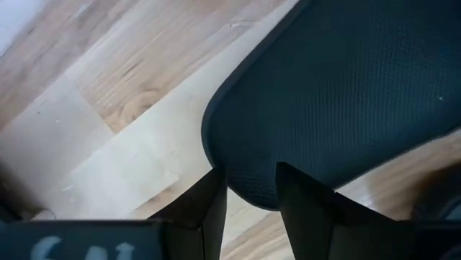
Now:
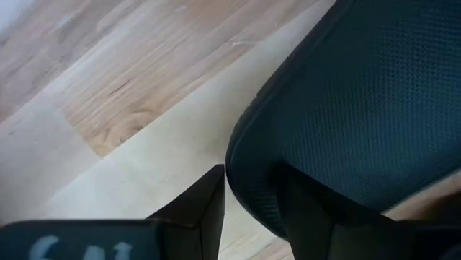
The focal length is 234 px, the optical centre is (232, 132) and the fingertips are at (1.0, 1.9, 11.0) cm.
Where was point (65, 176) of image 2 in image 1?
[83, 152]
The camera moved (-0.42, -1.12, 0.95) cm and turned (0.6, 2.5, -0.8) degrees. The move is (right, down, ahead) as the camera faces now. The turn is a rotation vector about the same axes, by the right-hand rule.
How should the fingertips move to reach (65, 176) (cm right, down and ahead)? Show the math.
Same point in image 1: (83, 152)
Lens distortion: small
Corrected for the turn = (83, 152) rotated by (-0.6, -2.5, 0.8) degrees = (68, 153)
Parallax in y = 153 - 176 = -23 px
Pixels from centre = 153 - 132 = 21 px
Depth = (focal length * move down - pixels from centre * move ahead) / parallax = (234 * (-1.12) - 21 * 0.95) / (-23) = (-262.08 - 19.95) / (-23) = -282.03 / (-23) = 12.3 cm
Right of the camera = (x - centre x) * depth / focal length = (65 - 232) * 12.3 / 234 = -8.8 cm
Down from the camera = (y - centre y) * depth / focal length = (176 - 132) * 12.3 / 234 = 2.3 cm
From the fingertips = (right, down, depth) - fingertips = (-8.8, 2.3, 12.3) - (1.0, 1.9, 11.0) = (-9.8, 0.4, 1.3) cm
Between the fingers? no
